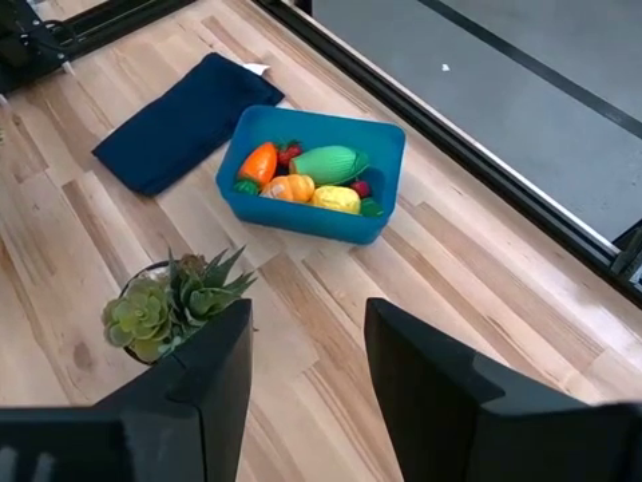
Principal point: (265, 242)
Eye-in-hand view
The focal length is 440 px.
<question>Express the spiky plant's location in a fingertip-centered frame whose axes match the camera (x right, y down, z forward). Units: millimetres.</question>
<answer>(-96, 37, 264)</answer>
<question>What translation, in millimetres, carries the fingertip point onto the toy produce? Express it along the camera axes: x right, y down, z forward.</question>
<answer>(25, -83, 361)</answer>
